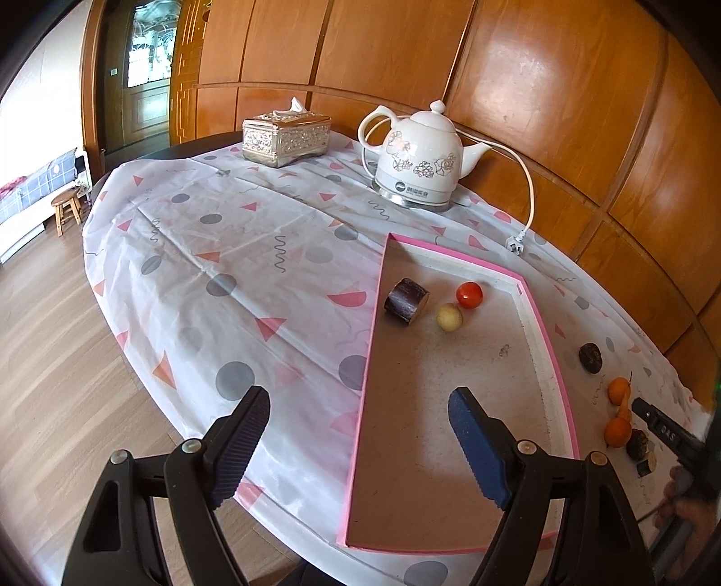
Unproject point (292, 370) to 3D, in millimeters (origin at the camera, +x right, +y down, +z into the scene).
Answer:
(-48, 41, 195)

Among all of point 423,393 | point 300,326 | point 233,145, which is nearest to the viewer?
point 423,393

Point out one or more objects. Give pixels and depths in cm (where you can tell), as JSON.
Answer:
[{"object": "white kettle", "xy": [417, 156], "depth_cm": 37.6}, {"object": "silver tissue box", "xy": [286, 139], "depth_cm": 43.9}, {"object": "pink-rimmed tray", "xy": [372, 362]}, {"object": "red tomato", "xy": [470, 295], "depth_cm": 26.8}, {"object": "beige round fruit", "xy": [449, 317], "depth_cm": 23.8}, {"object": "dark cut chunk", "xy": [406, 301], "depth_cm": 22.7}]

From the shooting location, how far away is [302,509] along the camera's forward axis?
0.143 meters

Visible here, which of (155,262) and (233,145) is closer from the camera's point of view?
(155,262)

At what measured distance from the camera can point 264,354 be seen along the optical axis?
0.651ft

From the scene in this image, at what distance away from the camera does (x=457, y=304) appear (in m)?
0.283

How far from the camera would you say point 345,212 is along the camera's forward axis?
0.373 m

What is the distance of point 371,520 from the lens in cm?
13.3

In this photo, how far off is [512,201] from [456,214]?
0.136m

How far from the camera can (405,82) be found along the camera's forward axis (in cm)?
43.5

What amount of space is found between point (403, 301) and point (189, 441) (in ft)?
0.622

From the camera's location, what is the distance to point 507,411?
0.203m

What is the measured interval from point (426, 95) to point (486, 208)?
0.903ft

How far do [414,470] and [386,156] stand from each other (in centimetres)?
44.1

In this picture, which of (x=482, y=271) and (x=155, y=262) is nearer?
(x=155, y=262)

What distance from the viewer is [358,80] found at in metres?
0.482

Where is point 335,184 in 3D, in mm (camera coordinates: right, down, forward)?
(-40, -221, 434)
